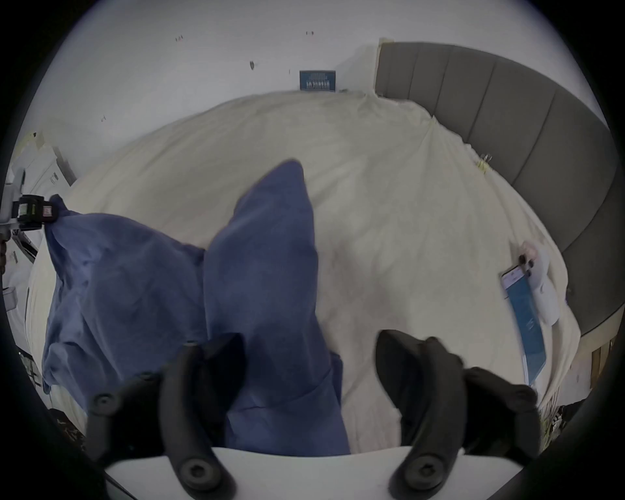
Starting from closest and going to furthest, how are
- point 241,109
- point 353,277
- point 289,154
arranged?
point 353,277, point 289,154, point 241,109

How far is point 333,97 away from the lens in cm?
49.4

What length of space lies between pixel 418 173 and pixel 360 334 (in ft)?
0.73

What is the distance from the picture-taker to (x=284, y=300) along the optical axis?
0.16 meters

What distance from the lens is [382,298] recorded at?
13.8 centimetres

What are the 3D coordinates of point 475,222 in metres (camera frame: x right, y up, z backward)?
(0.209, 0.037, -0.176)

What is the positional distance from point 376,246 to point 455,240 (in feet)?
0.33

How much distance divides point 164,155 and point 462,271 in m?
0.58

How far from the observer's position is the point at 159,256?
186 millimetres

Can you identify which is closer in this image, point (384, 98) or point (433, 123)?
point (433, 123)

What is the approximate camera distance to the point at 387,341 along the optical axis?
0.12 meters

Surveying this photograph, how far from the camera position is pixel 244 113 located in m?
0.42

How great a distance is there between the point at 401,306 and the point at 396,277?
2.6 cm

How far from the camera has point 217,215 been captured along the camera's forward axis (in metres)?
0.19

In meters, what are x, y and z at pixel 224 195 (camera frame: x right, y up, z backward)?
(-0.111, 0.068, -0.208)

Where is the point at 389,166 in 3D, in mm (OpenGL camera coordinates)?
(106, 117, -225)

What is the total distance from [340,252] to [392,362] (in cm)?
9.9

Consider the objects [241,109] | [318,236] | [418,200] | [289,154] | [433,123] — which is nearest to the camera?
[318,236]

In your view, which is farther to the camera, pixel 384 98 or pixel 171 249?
pixel 384 98

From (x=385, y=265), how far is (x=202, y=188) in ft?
0.82

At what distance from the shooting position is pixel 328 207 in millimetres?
188

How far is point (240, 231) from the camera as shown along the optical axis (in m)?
0.20

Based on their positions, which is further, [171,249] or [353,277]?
[171,249]
